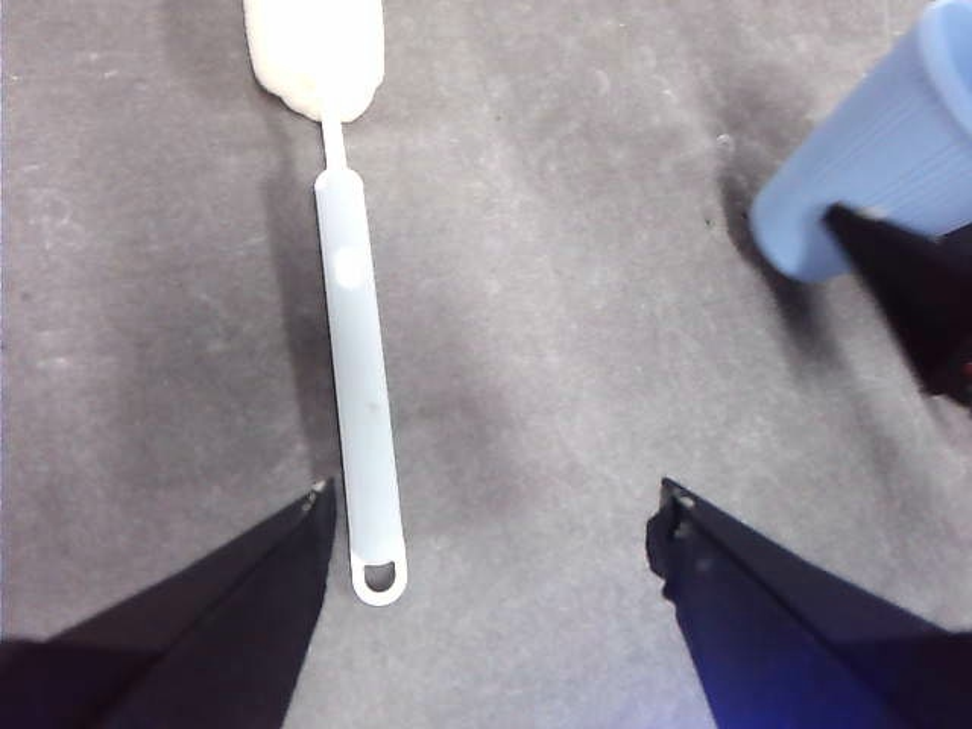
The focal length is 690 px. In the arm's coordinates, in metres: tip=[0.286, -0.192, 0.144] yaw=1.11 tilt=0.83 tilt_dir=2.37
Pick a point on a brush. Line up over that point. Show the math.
Brush: at (362, 395)
Going straight down, the gripper lands at: (384, 584)
Error right in the image ≈ -0.016 m
Error up in the image ≈ 0.064 m
Image right, in the arm's axes = (cos(yaw), sin(yaw)) = (cos(1.11), sin(1.11)) = (0.445, 0.896)
Image up, in the arm's axes = (-sin(yaw), cos(yaw)) = (-0.896, 0.445)
Move = error right × image right + error up × image up = -0.016 × (0.445, 0.896) + 0.064 × (-0.896, 0.445) = (-0.064, 0.014) m
New position = tip + move = (0.286, -0.192) + (-0.064, 0.014) = (0.222, -0.178) m
Length of the move = √((-0.064)² + 0.014²) = 0.066 m
Already lined up (within 0.02 m)? 0.066 ≥ 0.02, so no
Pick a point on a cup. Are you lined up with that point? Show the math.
Cup: at (881, 151)
Going straight down, the gripper lands at: (384, 584)
Error right in the image ≈ 0.166 m
Error up in the image ≈ 0.154 m
Image right, in the arm's axes = (cos(yaw), sin(yaw)) = (cos(1.11), sin(1.11)) = (0.445, 0.896)
Image up, in the arm's axes = (-sin(yaw), cos(yaw)) = (-0.896, 0.445)
Move = error right × image right + error up × image up = 0.166 × (0.445, 0.896) + 0.154 × (-0.896, 0.445) = (-0.064, 0.217) m
New position = tip + move = (0.286, -0.192) + (-0.064, 0.217) = (0.222, 0.025) m
Length of the move = √((-0.064)² + 0.217²) = 0.226 m
Lined up (within 0.02 m)? 0.226 ≥ 0.02, so no
